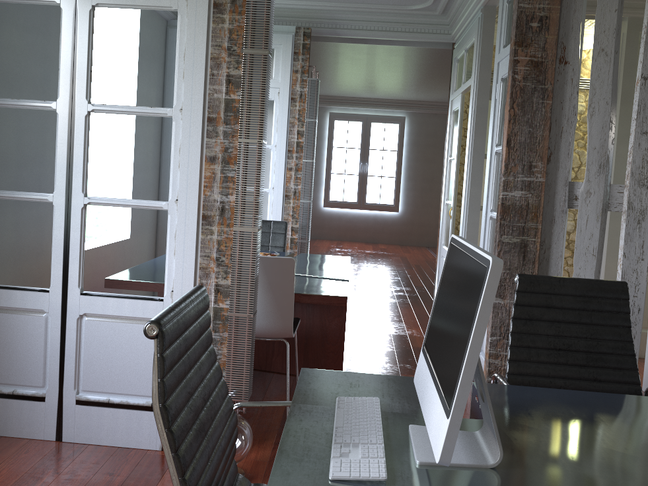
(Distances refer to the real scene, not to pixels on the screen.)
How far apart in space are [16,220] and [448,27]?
14.8 feet

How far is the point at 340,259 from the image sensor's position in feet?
16.2

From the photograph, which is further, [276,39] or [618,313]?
[276,39]

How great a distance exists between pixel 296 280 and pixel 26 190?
1694mm

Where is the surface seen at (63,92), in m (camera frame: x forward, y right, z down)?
(2.67, -1.21, -0.70)

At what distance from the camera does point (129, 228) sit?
8.99ft

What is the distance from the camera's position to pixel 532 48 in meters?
2.42

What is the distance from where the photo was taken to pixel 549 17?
2404 mm

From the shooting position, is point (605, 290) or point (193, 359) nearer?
point (193, 359)

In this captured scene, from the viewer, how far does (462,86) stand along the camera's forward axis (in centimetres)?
519

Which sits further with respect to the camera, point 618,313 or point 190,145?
point 190,145

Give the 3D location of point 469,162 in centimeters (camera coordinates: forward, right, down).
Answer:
(472, 118, -66)

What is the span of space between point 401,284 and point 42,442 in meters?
5.37

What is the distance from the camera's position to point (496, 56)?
3.90 metres

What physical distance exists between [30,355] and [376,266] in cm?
665

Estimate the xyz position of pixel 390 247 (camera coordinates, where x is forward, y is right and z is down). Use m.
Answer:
(11.78, 1.34, 0.08)

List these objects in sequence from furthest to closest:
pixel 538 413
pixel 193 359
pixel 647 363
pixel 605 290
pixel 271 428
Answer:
pixel 647 363
pixel 271 428
pixel 605 290
pixel 538 413
pixel 193 359

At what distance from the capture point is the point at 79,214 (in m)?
2.73

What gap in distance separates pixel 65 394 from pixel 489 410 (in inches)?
87.8

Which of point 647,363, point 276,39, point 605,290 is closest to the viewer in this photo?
point 605,290

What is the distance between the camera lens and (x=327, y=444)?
138 cm

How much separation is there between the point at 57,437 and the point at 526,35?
282 centimetres

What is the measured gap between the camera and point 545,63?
243 cm
